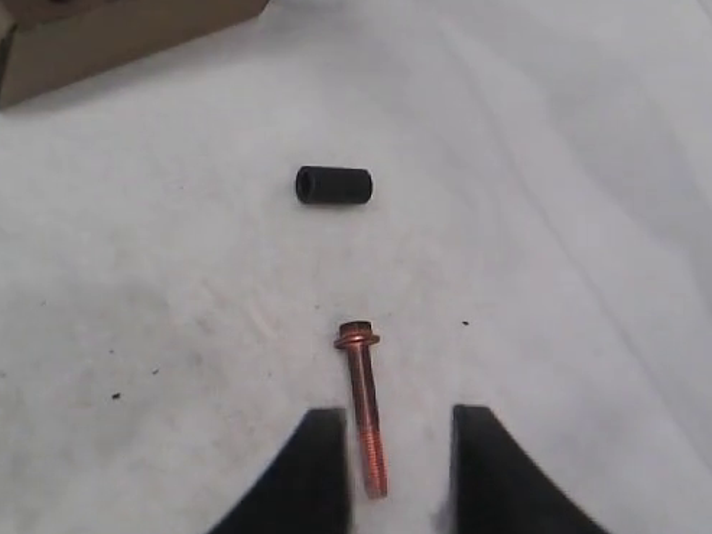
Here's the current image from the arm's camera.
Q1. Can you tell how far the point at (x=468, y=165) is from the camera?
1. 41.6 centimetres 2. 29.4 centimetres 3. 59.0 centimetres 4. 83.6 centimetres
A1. 1.

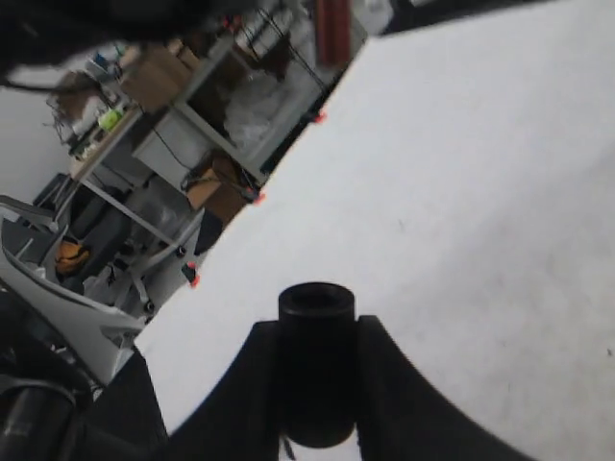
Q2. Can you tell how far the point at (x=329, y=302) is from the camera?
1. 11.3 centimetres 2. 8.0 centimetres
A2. 1.

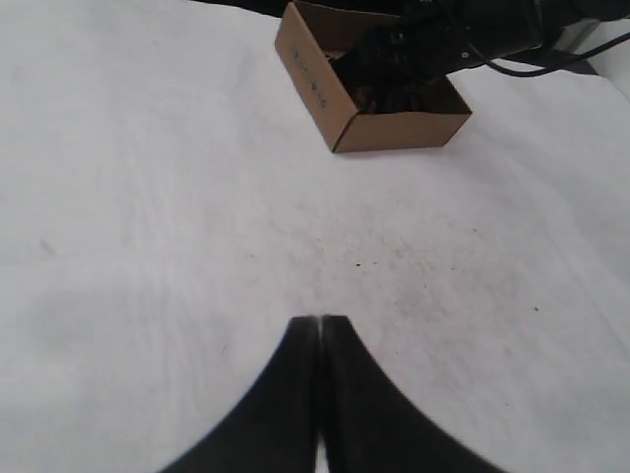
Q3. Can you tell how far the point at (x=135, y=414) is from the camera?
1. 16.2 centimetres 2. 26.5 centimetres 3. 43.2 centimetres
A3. 2.

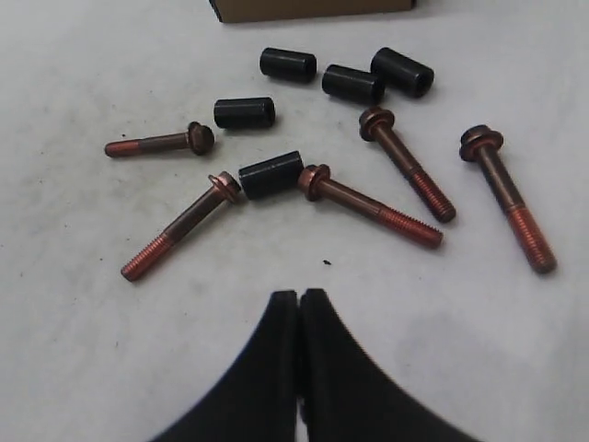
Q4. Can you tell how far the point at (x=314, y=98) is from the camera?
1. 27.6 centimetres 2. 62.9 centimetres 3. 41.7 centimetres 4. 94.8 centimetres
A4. 1.

